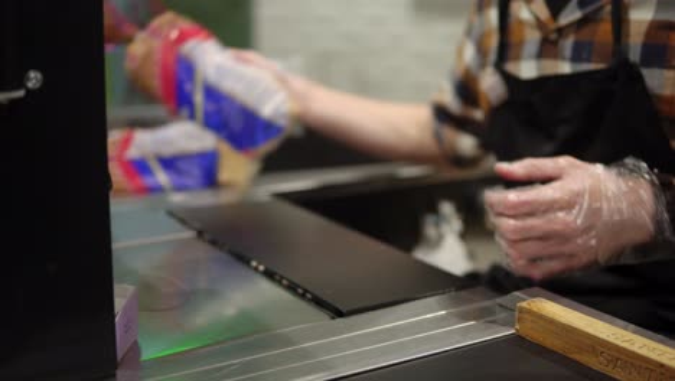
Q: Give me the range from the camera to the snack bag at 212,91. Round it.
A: It's 1.6m away.
